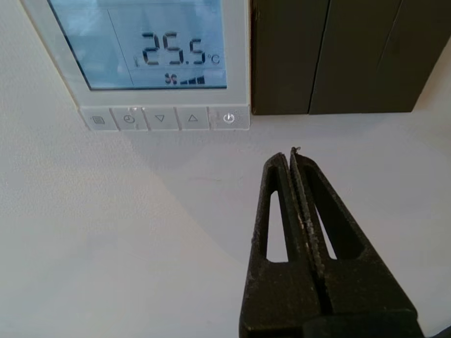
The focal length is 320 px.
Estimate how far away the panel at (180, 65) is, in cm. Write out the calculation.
True size ≈ 8.5 cm
Edges: (54, 65), (250, 65)
Size in pixels = 250 - 54 = 196 px
Depth = focal length · true size / size in pixels = 320 · 8.5 / 196 = 13.9 cm
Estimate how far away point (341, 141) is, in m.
0.198
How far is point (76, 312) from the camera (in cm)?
44.4
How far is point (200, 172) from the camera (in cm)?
22.4
